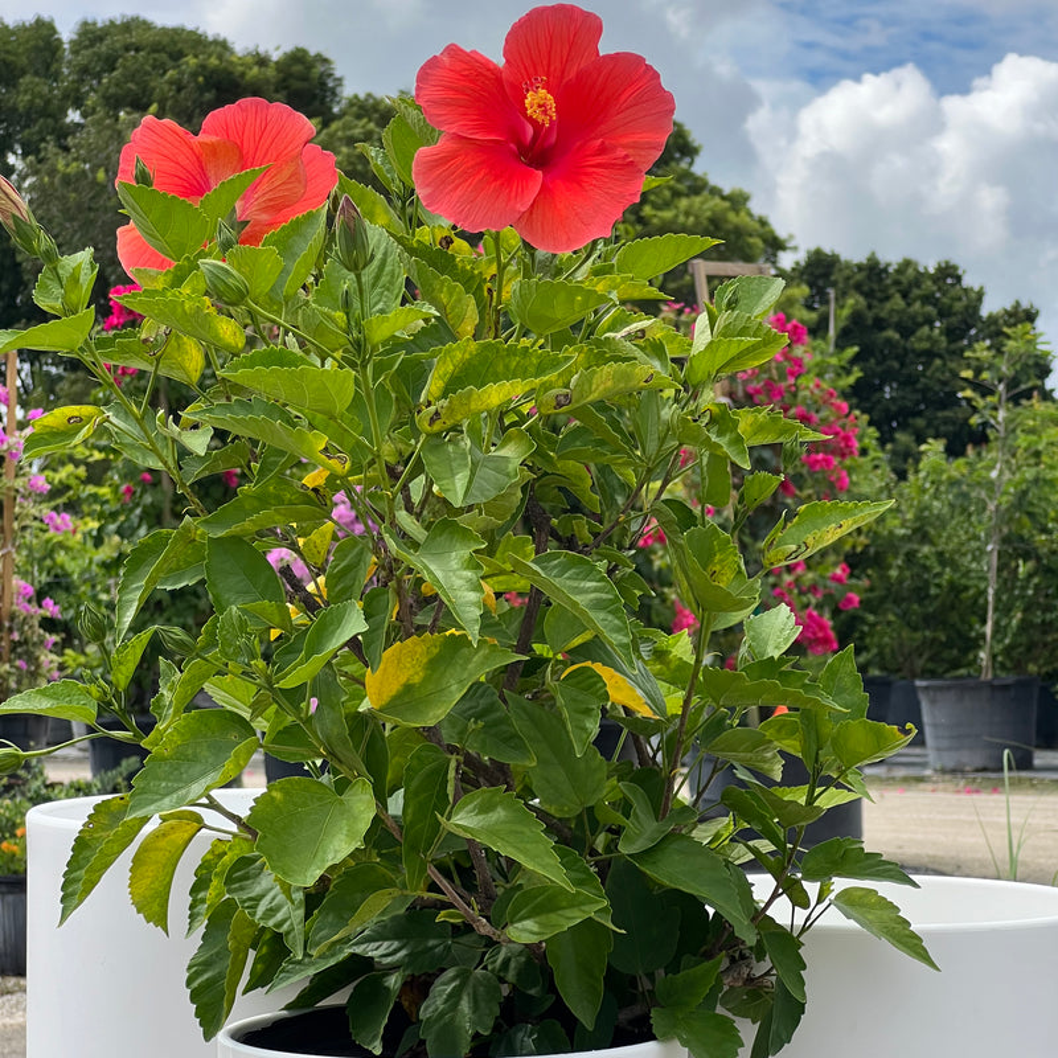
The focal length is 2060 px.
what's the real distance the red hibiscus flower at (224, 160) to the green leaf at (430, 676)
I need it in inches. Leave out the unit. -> 14.1
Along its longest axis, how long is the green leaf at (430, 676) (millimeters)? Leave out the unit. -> 75
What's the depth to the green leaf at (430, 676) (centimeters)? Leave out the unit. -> 104.7
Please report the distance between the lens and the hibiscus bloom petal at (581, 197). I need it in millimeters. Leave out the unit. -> 1123
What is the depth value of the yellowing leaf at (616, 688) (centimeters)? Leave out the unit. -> 118.9
